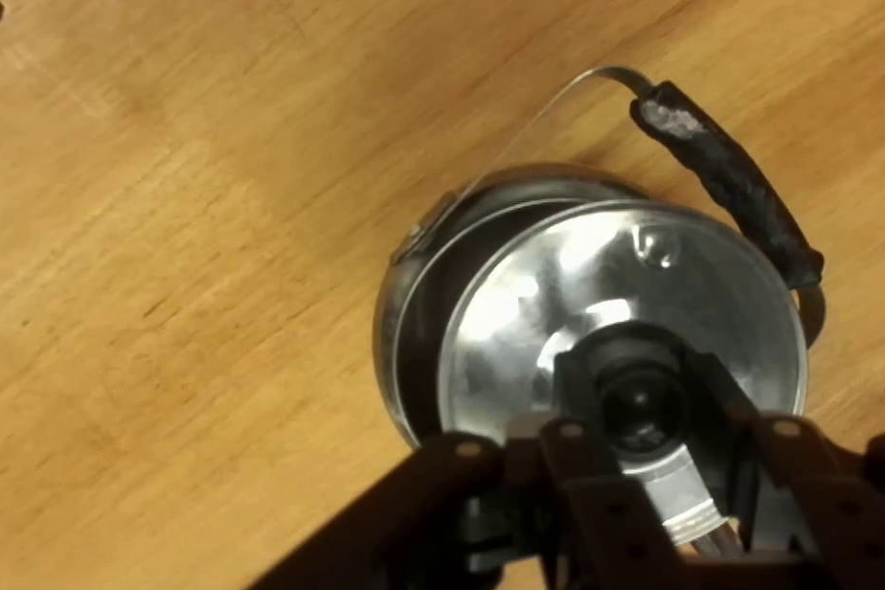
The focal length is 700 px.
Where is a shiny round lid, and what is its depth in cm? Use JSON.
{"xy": [626, 260], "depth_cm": 17.1}
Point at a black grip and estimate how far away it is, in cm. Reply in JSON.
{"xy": [665, 112], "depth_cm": 19.6}
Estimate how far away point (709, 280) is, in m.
0.173
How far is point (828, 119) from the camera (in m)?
0.263
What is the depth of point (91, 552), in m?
0.290
